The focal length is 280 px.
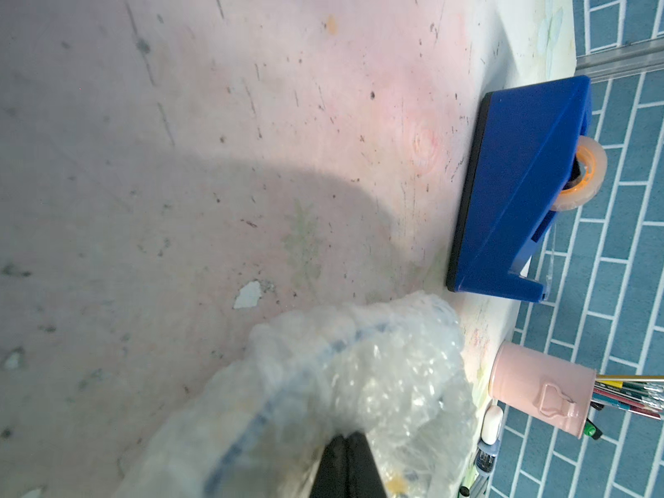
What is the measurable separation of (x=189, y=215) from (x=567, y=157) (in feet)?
0.748

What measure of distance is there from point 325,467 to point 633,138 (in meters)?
0.702

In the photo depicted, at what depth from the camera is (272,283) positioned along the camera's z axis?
4.41 inches

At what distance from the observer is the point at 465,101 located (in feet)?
0.666

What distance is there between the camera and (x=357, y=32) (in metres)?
0.122

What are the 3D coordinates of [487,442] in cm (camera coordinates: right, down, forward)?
(25.7, 29.9, 43.1)

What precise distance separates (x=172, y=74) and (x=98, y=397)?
0.280 ft

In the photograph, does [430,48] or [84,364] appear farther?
[430,48]

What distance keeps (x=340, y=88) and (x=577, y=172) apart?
0.184 metres

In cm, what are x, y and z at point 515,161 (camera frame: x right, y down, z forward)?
(13.5, -5.9, 20.0)

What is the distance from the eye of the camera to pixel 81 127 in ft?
0.231

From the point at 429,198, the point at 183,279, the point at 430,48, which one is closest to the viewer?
the point at 183,279

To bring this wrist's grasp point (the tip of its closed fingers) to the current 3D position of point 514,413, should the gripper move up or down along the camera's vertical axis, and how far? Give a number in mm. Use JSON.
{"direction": "down", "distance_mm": 261}

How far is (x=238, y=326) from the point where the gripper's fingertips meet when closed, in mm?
50

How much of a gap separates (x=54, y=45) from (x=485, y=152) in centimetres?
23.4

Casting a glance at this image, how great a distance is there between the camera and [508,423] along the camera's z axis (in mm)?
541

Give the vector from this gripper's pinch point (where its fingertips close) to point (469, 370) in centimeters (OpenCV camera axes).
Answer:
(16.2, 8.3, 23.1)

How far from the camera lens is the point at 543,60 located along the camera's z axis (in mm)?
329

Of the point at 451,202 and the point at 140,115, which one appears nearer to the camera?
the point at 140,115

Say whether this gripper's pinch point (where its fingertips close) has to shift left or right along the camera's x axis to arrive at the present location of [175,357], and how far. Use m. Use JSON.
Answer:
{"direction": "left", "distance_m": 0.055}

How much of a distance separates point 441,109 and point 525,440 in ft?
2.095

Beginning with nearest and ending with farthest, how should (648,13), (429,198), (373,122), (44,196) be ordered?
1. (44,196)
2. (373,122)
3. (429,198)
4. (648,13)

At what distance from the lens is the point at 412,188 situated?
0.172m

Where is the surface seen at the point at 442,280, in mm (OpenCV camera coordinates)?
(92, 25, 225)

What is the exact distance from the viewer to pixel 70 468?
0.077 meters

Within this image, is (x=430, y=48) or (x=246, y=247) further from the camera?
(x=430, y=48)

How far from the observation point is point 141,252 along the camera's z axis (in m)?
0.081
